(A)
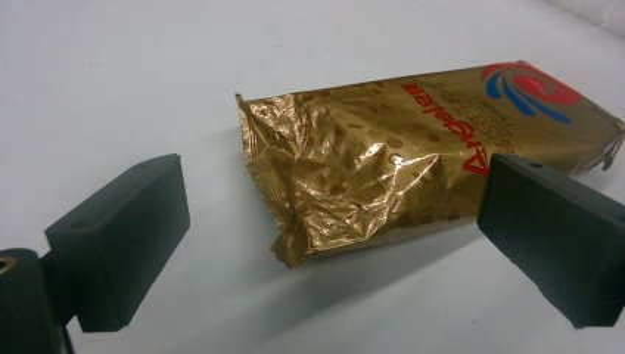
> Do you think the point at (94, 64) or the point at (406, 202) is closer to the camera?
the point at (406, 202)
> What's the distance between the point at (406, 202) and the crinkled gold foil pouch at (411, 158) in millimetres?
approximately 18 millimetres
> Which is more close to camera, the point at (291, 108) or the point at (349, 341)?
the point at (349, 341)
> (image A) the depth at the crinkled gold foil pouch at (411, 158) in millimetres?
approximately 124 millimetres
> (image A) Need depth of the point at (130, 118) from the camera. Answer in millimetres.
approximately 182 millimetres
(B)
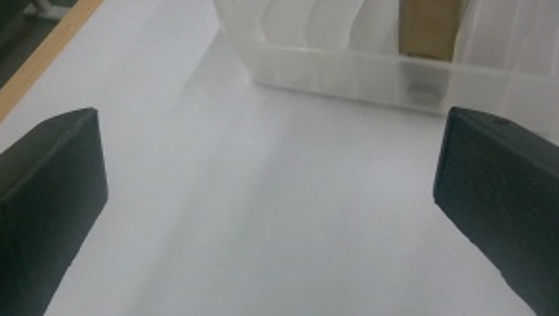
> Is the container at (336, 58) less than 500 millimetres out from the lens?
yes
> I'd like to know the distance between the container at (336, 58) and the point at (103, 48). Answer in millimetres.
approximately 241 millimetres
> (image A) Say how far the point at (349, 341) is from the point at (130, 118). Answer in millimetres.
approximately 164 millimetres
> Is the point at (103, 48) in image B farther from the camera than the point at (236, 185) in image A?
yes
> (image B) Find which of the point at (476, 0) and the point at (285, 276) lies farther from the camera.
the point at (476, 0)
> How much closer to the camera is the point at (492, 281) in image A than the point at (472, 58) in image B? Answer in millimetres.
131 millimetres
